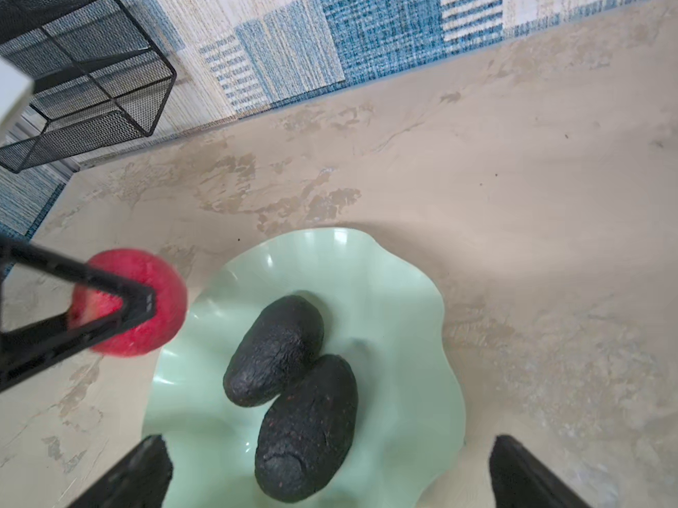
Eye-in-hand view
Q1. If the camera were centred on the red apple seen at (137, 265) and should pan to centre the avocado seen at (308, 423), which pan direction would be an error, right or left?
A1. Left.

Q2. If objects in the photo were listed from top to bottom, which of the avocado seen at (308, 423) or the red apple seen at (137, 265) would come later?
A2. The avocado.

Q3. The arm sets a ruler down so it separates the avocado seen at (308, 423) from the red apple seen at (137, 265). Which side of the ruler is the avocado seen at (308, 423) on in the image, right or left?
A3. Right.

